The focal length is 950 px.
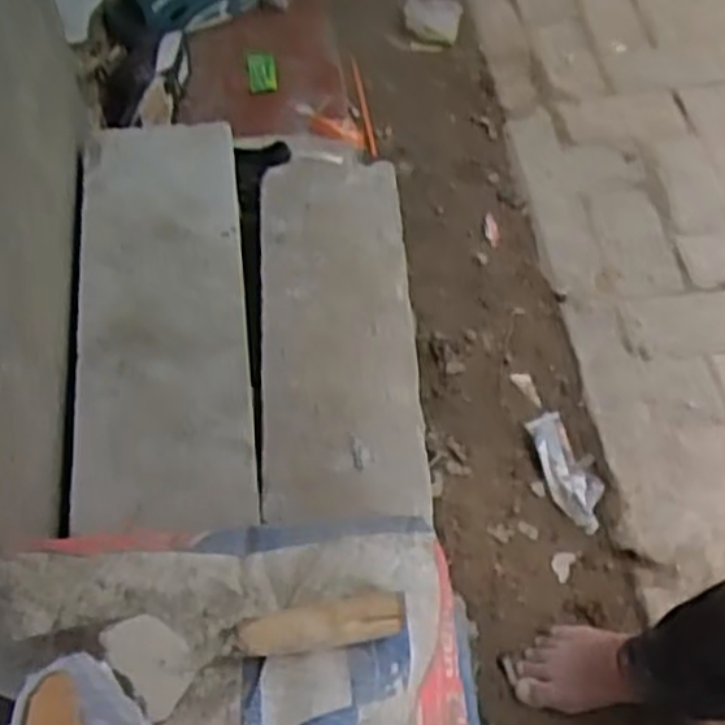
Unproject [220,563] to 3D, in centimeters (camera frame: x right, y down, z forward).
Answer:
(-11.7, 16.5, 77.8)

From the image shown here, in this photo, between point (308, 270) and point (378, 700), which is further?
point (308, 270)

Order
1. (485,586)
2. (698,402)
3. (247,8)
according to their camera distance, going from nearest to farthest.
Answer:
1. (485,586)
2. (698,402)
3. (247,8)

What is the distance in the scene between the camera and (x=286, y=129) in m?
1.47

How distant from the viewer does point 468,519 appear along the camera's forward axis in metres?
1.17

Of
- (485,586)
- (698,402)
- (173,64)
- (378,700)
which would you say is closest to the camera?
(378,700)

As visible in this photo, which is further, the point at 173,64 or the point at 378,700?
the point at 173,64

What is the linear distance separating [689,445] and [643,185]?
42.6 cm

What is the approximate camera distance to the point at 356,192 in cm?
130.3

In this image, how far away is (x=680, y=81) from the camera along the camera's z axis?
1.54 meters

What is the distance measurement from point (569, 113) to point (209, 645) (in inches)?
43.32

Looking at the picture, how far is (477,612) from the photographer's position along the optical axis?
3.621ft

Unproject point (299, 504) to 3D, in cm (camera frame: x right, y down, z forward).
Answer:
(-7.1, 16.0, 106.6)

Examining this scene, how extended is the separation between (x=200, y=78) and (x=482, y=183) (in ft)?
1.57

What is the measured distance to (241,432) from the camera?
1.03 metres

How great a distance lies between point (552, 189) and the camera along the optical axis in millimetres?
1456

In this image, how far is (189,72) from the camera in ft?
4.82

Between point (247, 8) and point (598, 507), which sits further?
point (247, 8)

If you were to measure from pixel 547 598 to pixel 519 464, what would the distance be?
175mm

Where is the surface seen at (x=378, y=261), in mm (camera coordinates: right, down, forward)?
(21, -133, 1246)

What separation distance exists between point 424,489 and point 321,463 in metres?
0.12

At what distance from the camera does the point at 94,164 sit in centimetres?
117.1

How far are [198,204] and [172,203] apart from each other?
3.2 cm
